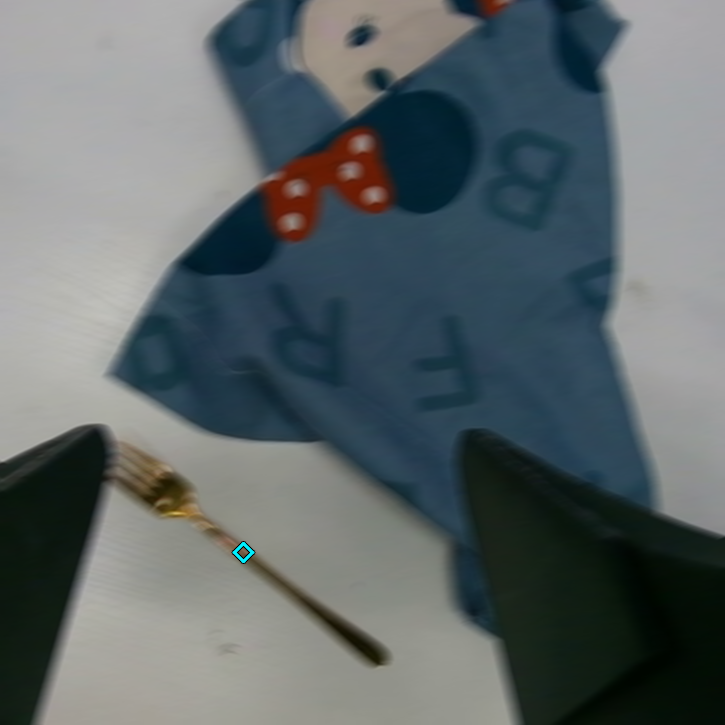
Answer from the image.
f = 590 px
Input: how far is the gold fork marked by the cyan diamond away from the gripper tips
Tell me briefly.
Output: 21.7 centimeters in a straight line.
